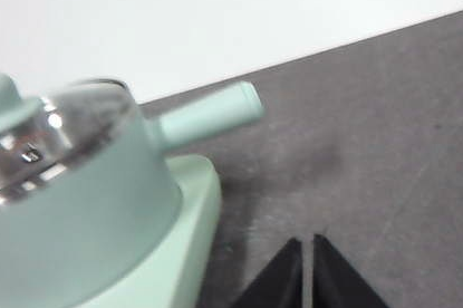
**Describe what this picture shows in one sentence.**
A mint-green pot with a shiny see-through lid and a side handle sits on a pale green base on a dark grey surface, with a white area behind and black gripper fingers at the bottom edge.

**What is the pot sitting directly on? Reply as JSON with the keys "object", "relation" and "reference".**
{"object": "pot", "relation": "on", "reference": "pale green base"}

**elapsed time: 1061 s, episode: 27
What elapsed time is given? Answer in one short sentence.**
The elapsed time is 1061 s.

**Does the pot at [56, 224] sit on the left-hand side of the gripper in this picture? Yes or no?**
yes

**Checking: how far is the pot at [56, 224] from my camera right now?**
29.4 centimeters

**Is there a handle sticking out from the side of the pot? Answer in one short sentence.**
Yes, a handle sticks out from its side.

